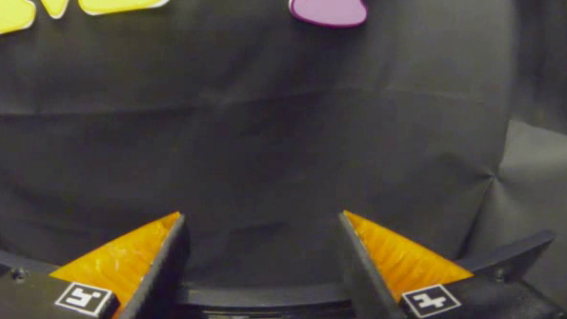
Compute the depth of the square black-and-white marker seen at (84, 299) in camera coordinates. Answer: 6.8 centimetres.
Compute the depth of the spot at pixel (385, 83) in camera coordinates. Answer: 48.6 centimetres.
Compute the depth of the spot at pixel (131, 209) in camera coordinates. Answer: 54.8 centimetres.
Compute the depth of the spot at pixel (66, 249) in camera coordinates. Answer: 58.3 centimetres.
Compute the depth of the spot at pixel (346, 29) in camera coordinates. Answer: 44.2 centimetres.
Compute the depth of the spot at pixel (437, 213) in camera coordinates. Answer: 55.8 centimetres.
